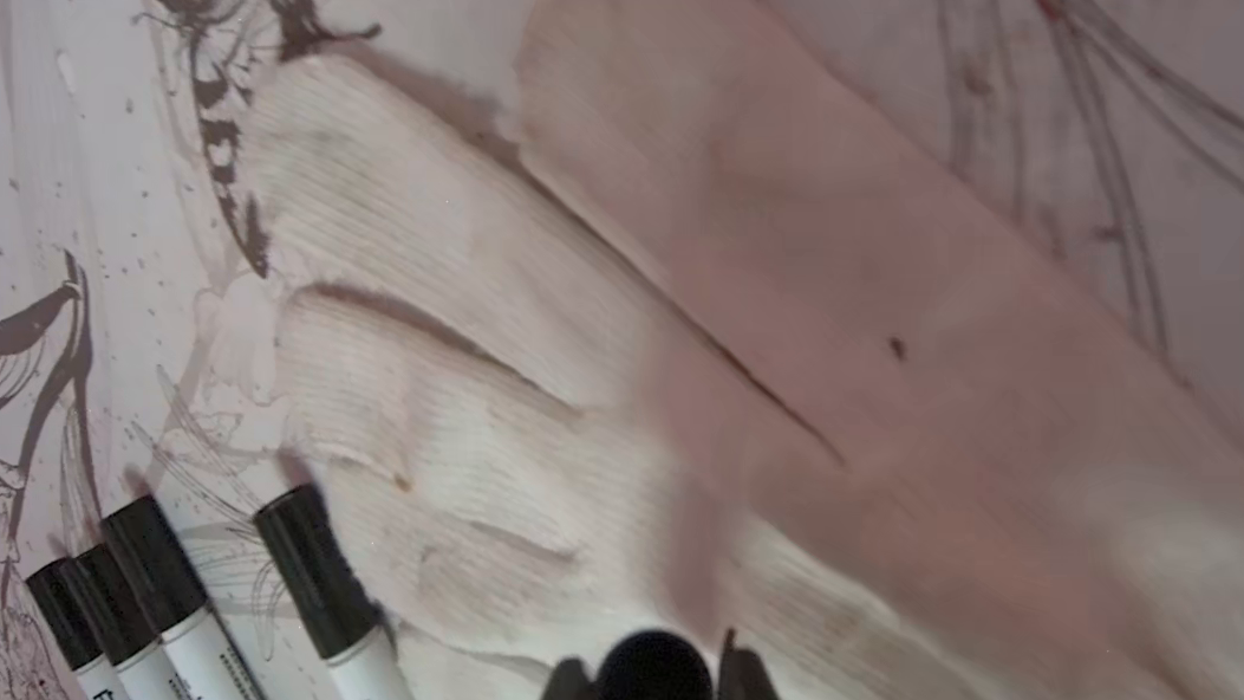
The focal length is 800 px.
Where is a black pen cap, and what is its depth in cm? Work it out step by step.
Pixel: (53, 582)
Opposite edges: (46, 564), (92, 662)
Apparent size = sqrt((92 - 46)^2 + (662 - 564)^2) = 108 px
Actual size ≈ 3.5 cm
Distance = focal length * actual size / apparent size = 800 * 3.5 / 108 = 25.9 cm
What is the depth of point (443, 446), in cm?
14.0
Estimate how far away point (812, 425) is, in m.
0.100
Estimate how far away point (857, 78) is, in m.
0.092
